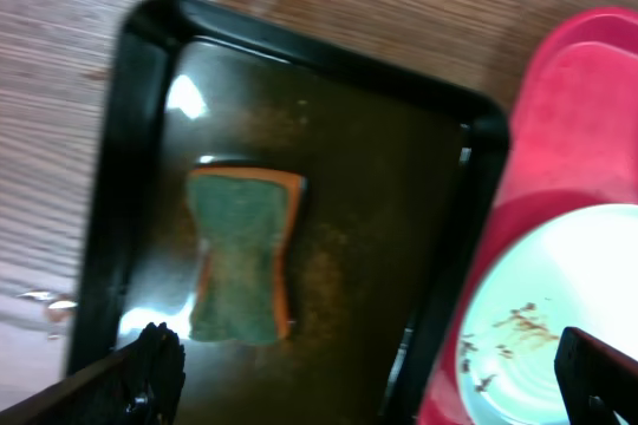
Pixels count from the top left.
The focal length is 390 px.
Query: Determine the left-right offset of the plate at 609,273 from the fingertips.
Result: 16.2cm right
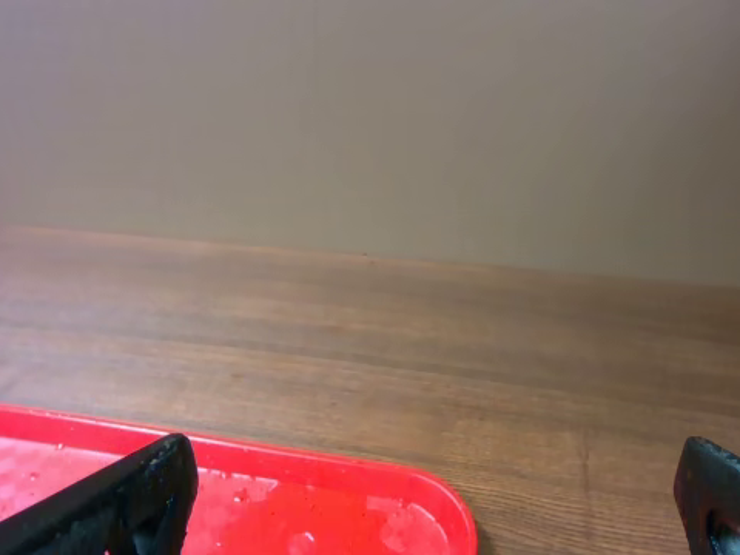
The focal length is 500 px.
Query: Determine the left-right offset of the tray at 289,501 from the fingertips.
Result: 8.9cm left
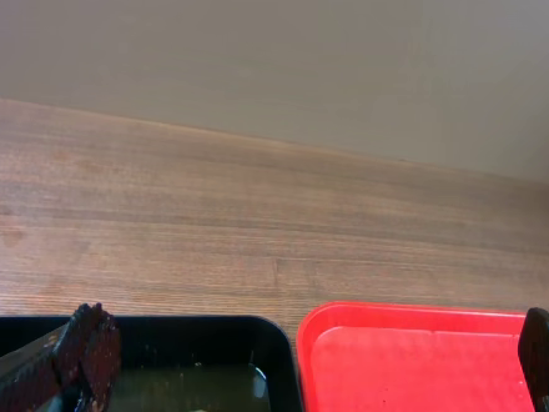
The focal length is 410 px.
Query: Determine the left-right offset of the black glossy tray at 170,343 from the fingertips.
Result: 9.3cm left
